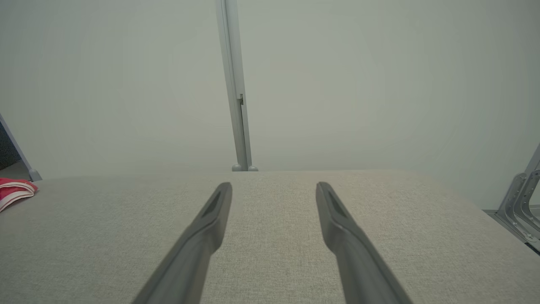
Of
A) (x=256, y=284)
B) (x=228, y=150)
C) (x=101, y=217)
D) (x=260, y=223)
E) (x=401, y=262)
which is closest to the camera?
(x=256, y=284)

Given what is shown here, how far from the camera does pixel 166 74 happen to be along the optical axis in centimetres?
68.9

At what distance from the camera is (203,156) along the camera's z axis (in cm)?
81.9

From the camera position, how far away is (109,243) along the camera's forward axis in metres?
0.288

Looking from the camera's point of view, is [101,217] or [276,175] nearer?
[101,217]

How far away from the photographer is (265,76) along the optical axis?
65.2cm

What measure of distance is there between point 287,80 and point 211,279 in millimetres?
593

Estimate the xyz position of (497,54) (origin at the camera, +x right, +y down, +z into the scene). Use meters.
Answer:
(0.653, -0.328, 0.553)

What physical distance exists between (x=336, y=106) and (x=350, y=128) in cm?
9.2

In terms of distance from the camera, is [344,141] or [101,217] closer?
[101,217]

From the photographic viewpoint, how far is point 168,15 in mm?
611

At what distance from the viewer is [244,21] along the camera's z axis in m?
0.591

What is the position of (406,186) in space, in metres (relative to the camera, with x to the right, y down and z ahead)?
(0.270, 0.035, 0.406)

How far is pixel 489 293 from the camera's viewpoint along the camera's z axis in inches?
8.12

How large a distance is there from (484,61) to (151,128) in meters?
1.101

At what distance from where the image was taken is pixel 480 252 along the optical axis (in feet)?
0.836

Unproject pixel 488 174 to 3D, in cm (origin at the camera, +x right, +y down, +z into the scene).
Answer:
(79.2, 2.1, 71.8)

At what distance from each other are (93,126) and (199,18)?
0.591 metres

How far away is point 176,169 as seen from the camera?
2.788 ft

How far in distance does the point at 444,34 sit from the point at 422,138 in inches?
11.96

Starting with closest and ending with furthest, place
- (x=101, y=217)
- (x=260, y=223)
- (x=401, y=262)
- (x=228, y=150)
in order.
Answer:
1. (x=401, y=262)
2. (x=260, y=223)
3. (x=101, y=217)
4. (x=228, y=150)

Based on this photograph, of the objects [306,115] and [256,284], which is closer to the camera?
[256,284]

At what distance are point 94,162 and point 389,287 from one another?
1135mm
